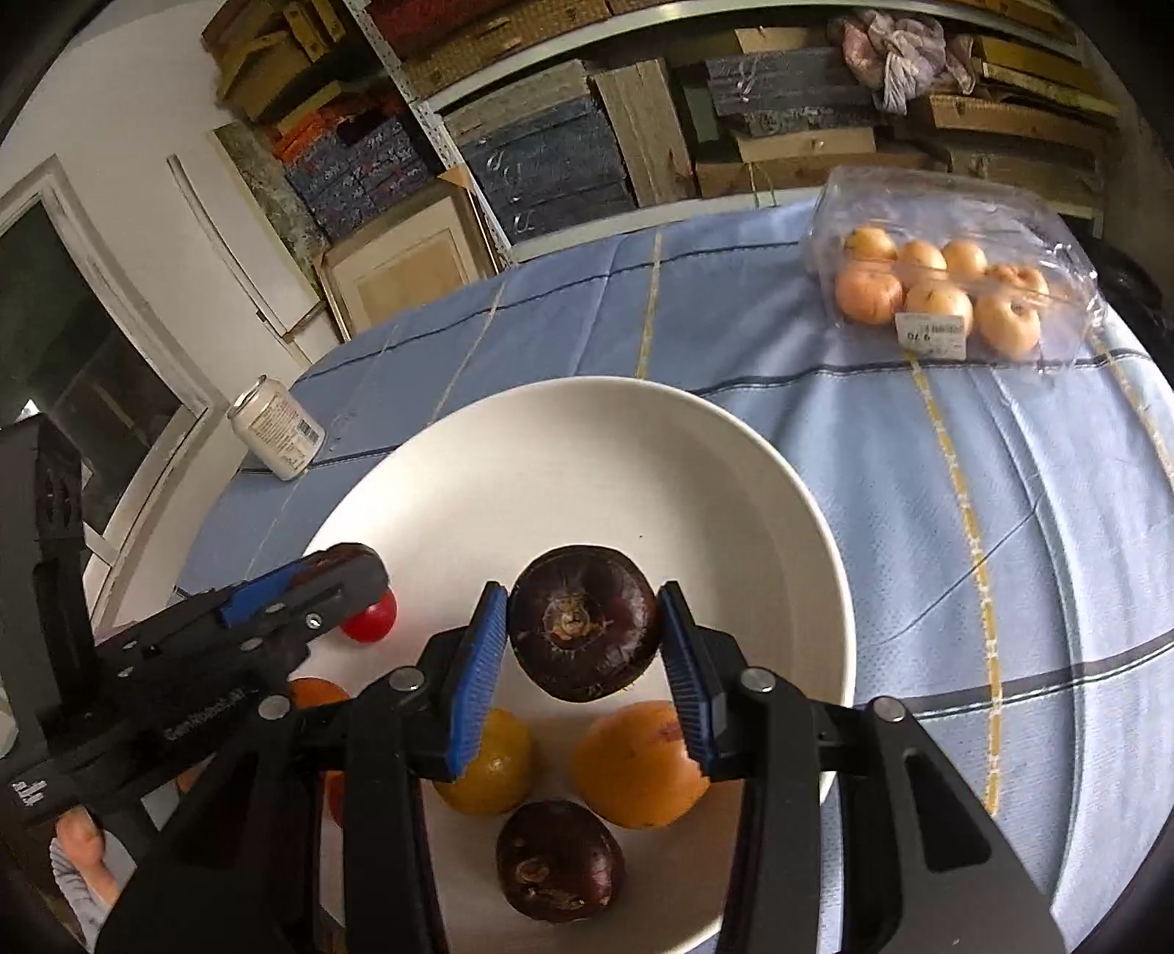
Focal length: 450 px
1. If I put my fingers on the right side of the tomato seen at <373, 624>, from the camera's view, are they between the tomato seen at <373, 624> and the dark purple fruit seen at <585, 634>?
Yes.
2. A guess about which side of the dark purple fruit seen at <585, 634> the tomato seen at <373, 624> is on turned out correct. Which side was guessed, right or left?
Left.
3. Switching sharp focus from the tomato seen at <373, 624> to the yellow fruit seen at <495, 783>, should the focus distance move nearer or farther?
Nearer.
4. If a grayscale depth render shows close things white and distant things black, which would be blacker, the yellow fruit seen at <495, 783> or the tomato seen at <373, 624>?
The tomato.
